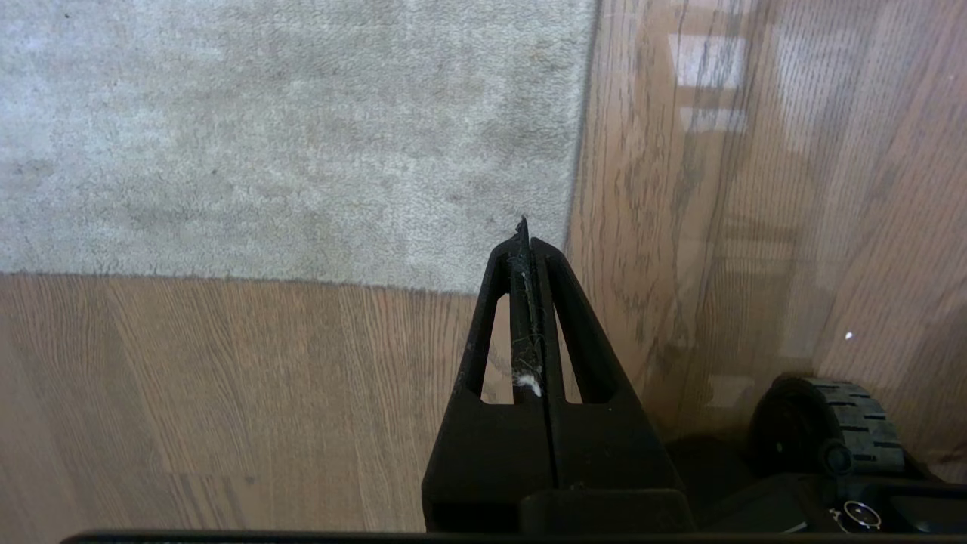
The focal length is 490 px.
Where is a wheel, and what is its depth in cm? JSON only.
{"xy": [820, 431], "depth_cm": 45.0}
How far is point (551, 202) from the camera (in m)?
0.451
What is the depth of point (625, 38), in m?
0.408
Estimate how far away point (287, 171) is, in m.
0.453
